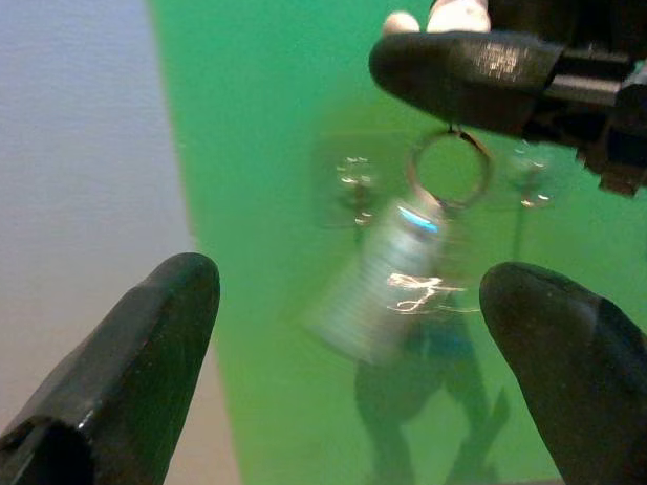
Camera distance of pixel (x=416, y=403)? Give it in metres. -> 0.320 metres
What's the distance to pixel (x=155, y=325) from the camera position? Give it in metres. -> 0.069 metres
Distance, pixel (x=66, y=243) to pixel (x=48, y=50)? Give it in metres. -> 0.104 metres
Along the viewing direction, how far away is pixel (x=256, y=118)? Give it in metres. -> 0.207 metres
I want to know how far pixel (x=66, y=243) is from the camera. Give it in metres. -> 0.243 metres
